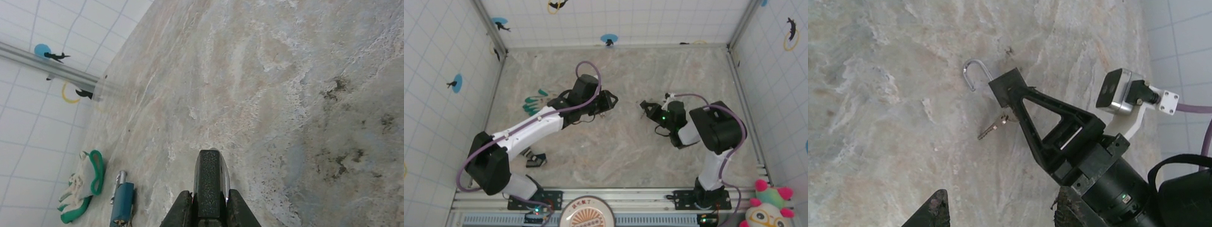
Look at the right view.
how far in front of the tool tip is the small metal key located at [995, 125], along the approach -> 7.5 inches
